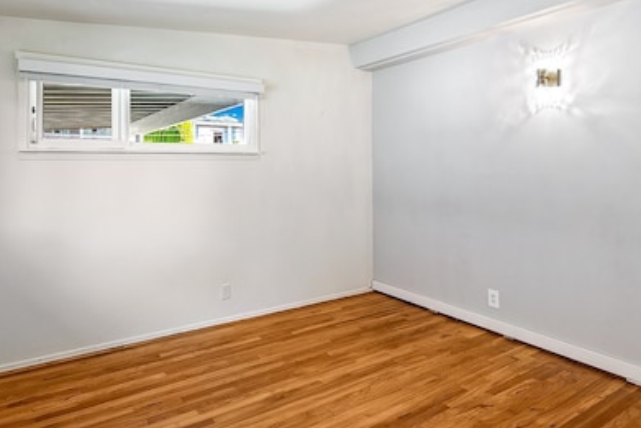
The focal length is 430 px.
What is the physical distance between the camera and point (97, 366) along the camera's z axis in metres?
2.80

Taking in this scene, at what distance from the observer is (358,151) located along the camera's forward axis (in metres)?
4.23

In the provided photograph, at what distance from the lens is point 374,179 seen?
14.2 ft

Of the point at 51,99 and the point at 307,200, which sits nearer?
the point at 51,99

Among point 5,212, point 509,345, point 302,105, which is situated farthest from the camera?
point 302,105

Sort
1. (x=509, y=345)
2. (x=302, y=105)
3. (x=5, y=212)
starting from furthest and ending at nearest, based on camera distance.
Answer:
1. (x=302, y=105)
2. (x=509, y=345)
3. (x=5, y=212)

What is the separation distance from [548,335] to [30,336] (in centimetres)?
347

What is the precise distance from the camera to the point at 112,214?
301 centimetres

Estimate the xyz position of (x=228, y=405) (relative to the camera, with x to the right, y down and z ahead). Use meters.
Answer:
(-0.51, 1.02, 2.39)

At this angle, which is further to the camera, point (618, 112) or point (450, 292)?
point (450, 292)

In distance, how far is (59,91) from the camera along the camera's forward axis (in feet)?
9.16

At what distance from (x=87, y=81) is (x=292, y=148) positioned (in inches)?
68.1

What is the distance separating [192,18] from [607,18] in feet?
8.65

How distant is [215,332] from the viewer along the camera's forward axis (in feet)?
11.1

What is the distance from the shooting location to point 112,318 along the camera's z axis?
307cm

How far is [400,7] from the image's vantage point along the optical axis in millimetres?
3003

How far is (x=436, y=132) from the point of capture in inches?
146

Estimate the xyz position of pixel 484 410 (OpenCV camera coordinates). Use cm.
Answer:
(83, 100, 241)

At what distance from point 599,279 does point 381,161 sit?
198 centimetres

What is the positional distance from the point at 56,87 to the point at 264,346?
2323mm

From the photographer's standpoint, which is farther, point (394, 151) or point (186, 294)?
point (394, 151)

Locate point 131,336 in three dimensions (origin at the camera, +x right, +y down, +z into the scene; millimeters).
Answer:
(-1406, 898, 3162)

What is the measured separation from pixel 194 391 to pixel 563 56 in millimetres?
3090
